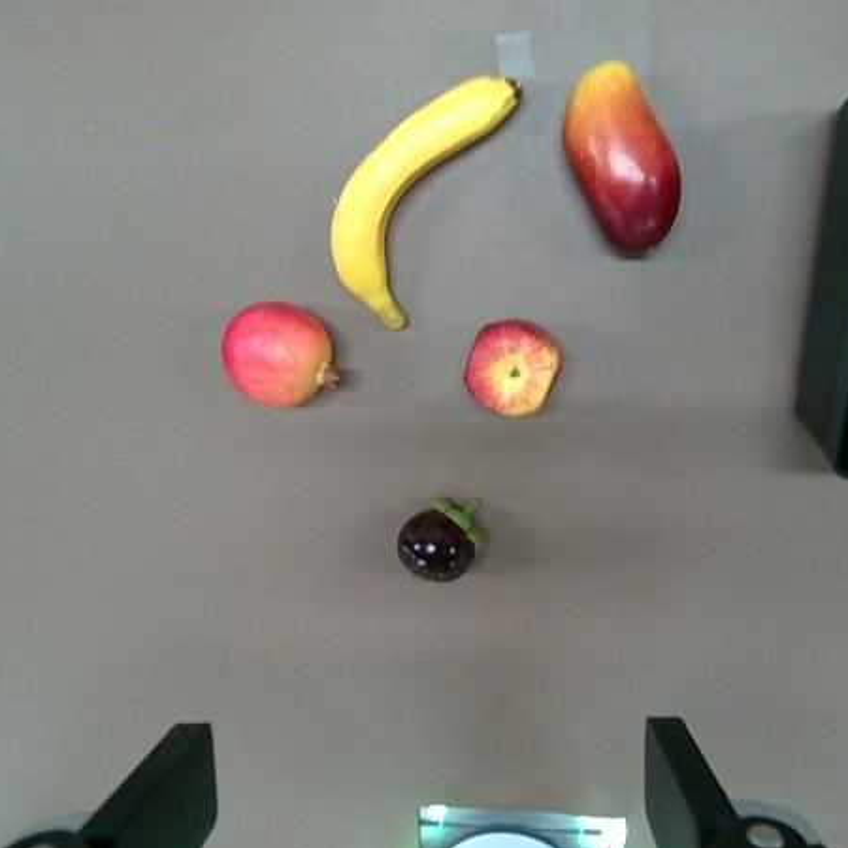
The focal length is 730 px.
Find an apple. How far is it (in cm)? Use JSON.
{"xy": [513, 364], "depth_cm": 50.2}
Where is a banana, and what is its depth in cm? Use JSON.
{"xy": [406, 181], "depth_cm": 50.3}
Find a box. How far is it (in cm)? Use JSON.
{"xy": [835, 285], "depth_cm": 46.3}
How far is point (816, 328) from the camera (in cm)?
50.2
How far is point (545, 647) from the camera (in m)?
0.631
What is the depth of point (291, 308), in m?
0.529
